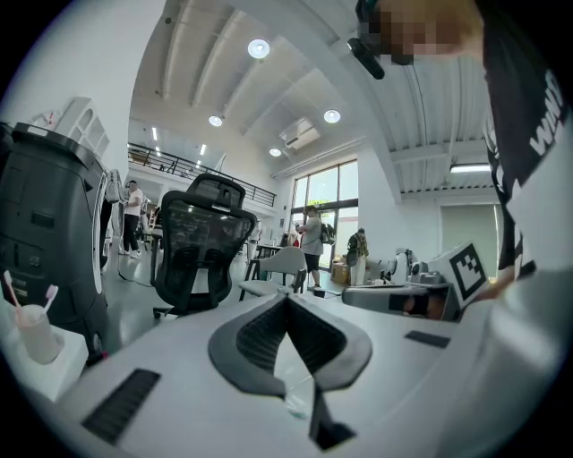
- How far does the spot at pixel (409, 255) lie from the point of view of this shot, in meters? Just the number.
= 1.047
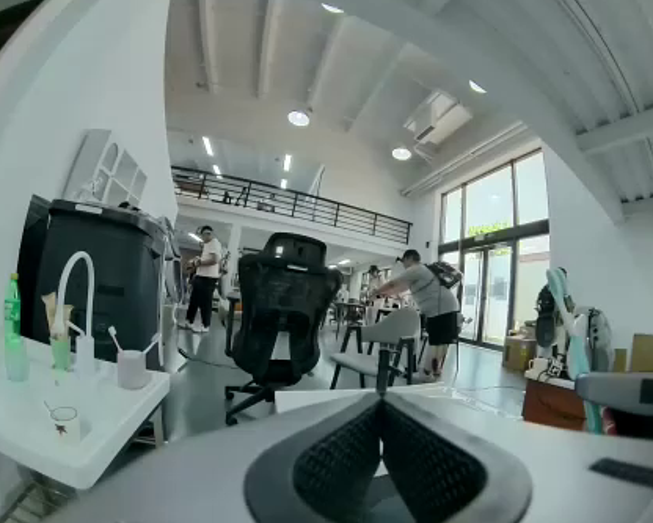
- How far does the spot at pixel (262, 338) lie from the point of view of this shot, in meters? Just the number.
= 1.229
